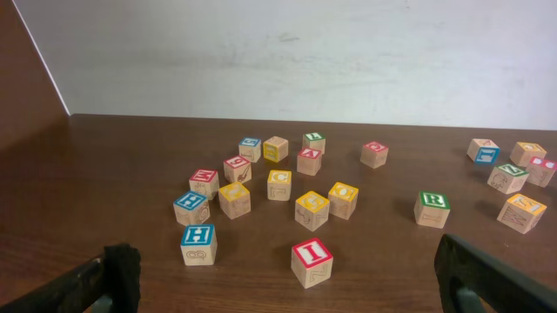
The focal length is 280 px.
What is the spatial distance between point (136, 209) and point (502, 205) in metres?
0.50

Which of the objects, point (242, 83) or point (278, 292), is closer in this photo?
point (278, 292)

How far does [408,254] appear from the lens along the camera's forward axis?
310 millimetres

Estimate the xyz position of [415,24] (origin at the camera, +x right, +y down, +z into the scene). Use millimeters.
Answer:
(255, -247, 522)

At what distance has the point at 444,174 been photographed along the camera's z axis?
0.45m

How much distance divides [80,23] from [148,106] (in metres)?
0.21

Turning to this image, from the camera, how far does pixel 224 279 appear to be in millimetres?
281

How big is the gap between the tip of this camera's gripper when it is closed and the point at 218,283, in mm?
212

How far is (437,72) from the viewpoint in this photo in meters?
0.56

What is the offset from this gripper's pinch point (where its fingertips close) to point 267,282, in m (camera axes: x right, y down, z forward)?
(-0.010, 0.091, 0.185)

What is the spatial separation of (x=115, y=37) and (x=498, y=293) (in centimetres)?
71.4

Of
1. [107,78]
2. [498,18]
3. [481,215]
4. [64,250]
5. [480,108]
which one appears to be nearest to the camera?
[64,250]

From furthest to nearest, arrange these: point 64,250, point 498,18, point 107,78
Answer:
point 107,78, point 498,18, point 64,250

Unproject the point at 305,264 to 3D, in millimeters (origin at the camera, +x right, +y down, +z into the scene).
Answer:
(25, 101, 264)

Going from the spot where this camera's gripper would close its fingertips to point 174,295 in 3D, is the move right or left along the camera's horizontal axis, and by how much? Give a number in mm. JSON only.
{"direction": "left", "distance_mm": 98}

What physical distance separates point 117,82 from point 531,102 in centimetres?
88.8

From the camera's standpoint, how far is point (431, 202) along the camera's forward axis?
343 millimetres

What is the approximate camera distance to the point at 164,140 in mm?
555

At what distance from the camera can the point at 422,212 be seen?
0.34 meters

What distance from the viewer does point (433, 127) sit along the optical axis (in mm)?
602

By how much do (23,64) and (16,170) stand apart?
10.55 inches

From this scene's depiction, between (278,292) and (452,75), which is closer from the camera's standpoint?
(278,292)

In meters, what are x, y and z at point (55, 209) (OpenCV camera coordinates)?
(-0.303, 0.071, 0.379)

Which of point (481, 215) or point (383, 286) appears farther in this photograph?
point (481, 215)

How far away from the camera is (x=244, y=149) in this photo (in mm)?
479

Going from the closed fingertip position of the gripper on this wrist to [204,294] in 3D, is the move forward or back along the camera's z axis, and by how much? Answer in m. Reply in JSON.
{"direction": "forward", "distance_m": 0.172}

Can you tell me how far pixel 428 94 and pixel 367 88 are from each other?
12.6 cm
